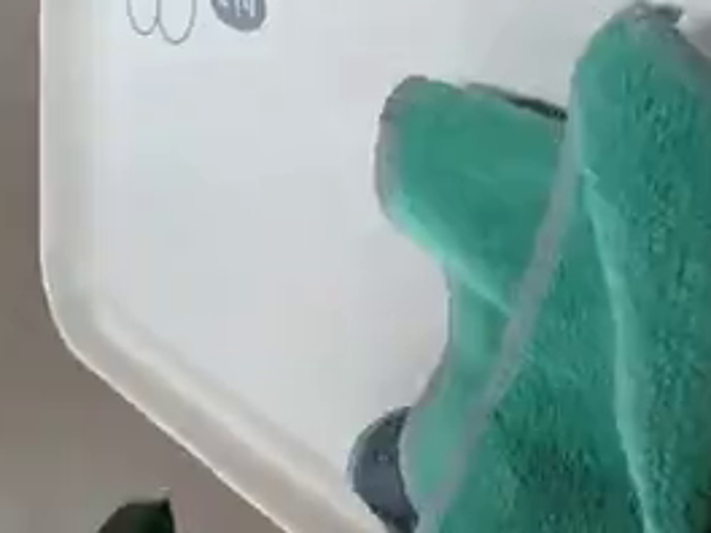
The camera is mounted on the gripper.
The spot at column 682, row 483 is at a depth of 0.130 m.
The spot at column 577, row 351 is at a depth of 0.170 m.
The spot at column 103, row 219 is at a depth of 0.393 m.
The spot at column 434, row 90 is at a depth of 0.216 m.
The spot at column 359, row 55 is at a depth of 0.268 m.
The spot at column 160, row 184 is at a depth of 0.359 m.
